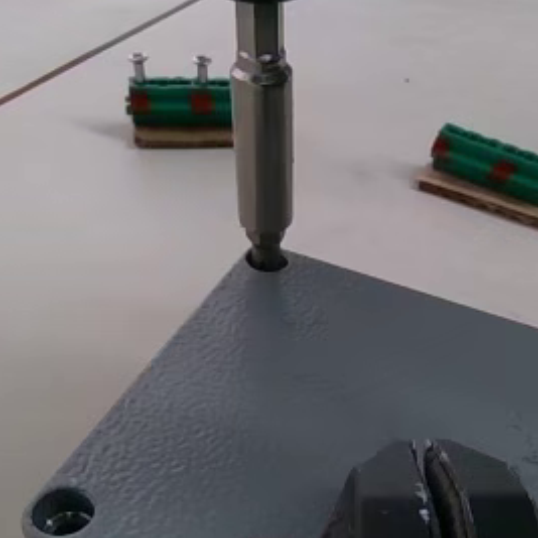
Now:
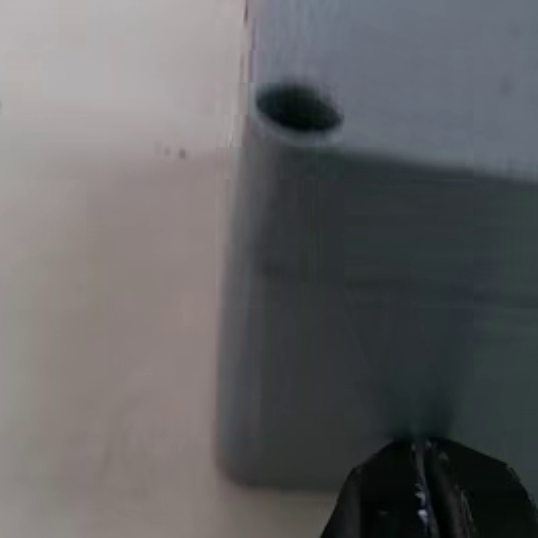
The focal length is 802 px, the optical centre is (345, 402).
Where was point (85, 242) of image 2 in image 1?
out of view
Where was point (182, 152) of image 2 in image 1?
hidden
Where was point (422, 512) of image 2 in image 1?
on the gripper
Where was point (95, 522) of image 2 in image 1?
out of view
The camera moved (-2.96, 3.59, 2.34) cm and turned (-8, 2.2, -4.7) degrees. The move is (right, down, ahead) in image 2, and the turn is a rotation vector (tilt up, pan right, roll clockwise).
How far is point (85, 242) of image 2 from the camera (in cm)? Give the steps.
In image 1: out of view, so can't triangulate
Depth by eye ≈ 13.0 cm
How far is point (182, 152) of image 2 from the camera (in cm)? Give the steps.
In image 1: hidden, so can't triangulate
Depth by eye ≈ 14.8 cm
